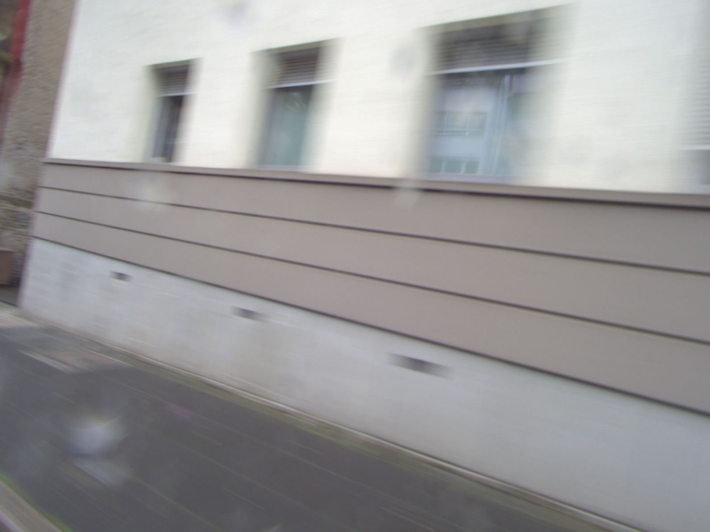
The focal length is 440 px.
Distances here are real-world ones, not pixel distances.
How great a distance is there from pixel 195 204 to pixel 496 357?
3994mm

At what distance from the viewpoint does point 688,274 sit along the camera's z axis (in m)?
2.85

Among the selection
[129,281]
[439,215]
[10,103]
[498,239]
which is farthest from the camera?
[10,103]

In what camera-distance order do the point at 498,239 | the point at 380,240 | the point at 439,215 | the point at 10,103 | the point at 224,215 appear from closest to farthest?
the point at 498,239 → the point at 439,215 → the point at 380,240 → the point at 224,215 → the point at 10,103

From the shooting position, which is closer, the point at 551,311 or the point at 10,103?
the point at 551,311

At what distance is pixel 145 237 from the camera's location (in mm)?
5931

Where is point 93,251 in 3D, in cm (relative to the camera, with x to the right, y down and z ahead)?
(-387, -21, 653)

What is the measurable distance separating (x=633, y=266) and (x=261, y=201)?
357 cm

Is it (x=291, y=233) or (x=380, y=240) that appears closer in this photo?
(x=380, y=240)

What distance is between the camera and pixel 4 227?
1106cm

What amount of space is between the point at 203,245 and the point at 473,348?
344 cm

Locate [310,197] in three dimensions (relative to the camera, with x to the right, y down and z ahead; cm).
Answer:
(-46, -68, 454)

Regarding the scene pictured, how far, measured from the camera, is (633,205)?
3.07 metres

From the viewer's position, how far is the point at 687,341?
111 inches

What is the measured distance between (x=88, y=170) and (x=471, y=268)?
6245 millimetres

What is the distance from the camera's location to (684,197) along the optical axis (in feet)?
9.52

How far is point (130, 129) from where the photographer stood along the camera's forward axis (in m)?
6.44

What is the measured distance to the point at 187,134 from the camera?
578 centimetres

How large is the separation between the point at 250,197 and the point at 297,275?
1146mm

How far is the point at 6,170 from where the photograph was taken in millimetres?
10998

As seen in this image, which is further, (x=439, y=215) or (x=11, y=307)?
(x=11, y=307)

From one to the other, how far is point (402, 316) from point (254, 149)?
2926 millimetres

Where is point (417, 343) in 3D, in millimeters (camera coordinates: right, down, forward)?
(544, 648, 3785)
